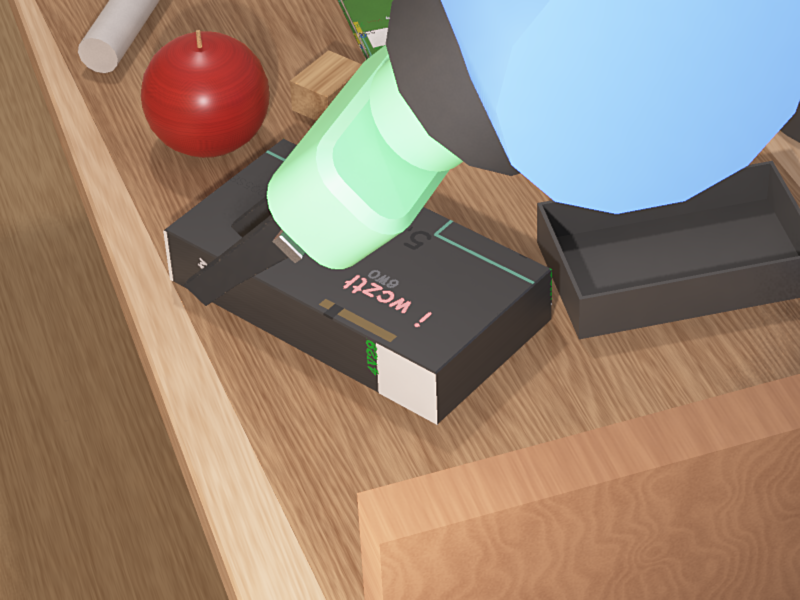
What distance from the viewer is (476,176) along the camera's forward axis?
1.282 meters

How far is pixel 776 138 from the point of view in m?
1.298

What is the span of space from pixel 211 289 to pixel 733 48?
0.292 meters

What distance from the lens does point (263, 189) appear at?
1.223 metres

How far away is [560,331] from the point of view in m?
1.187

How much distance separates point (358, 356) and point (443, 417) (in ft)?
0.172

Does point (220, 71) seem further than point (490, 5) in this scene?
Yes

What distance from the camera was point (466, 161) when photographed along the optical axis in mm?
820

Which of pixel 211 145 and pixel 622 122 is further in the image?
pixel 211 145

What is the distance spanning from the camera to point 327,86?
131.1 cm

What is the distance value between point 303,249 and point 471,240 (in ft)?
1.071

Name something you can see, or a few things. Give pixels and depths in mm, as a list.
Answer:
- tray (675, 254): 1223 mm
- box (382, 306): 1152 mm

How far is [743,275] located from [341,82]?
0.890ft

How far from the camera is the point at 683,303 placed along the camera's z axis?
118.2cm

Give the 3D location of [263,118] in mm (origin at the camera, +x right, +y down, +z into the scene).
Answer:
(-76, -101, 1287)

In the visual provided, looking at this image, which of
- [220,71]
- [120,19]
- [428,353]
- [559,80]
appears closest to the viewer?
[559,80]

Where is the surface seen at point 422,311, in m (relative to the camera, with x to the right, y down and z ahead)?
(0.011, 0.006, 1.148)

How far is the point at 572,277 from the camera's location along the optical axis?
3.857 ft
